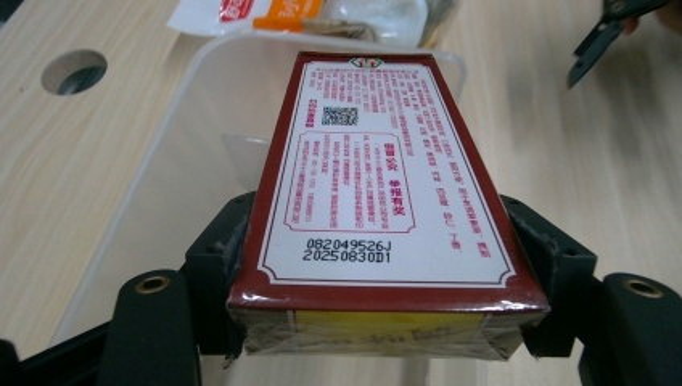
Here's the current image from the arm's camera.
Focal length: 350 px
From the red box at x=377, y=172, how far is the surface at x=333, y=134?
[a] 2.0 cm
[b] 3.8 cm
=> a
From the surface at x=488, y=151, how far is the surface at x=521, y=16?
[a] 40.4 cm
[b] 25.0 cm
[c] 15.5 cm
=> c
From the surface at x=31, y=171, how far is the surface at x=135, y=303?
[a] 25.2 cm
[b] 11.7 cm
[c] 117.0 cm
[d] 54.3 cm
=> a
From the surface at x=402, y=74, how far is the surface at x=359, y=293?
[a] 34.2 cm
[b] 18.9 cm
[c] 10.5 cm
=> c
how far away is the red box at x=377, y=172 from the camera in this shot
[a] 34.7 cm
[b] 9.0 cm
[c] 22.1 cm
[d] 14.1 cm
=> b
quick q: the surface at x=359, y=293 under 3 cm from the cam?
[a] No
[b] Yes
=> a
